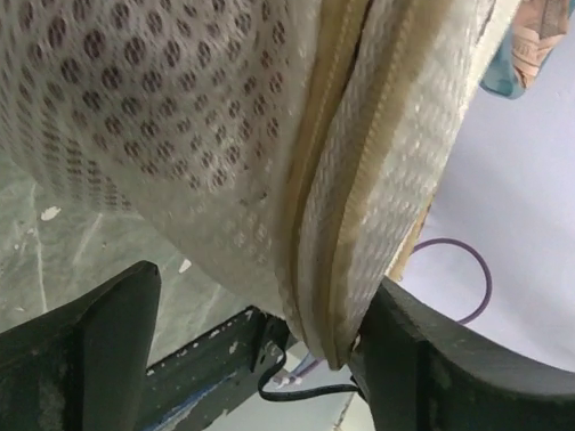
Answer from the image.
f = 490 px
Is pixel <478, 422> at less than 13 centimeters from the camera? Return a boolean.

true

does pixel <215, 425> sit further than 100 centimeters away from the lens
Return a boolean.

false

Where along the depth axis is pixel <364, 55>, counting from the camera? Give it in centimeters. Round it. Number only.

7

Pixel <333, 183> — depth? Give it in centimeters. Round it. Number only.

8

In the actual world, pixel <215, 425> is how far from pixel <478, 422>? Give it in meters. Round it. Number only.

0.42

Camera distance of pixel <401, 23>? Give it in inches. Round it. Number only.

3

